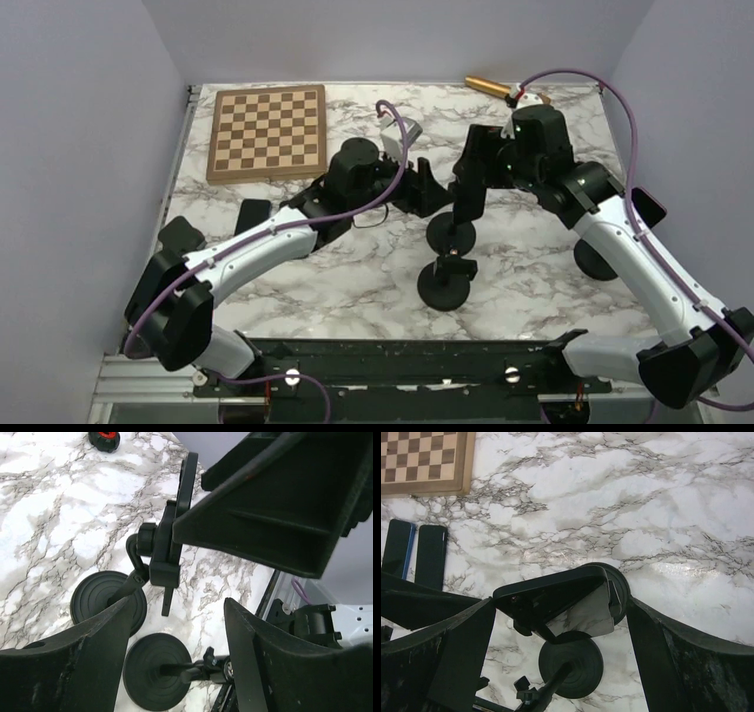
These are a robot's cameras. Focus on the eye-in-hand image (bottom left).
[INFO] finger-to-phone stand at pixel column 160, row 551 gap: 4.2 centimetres
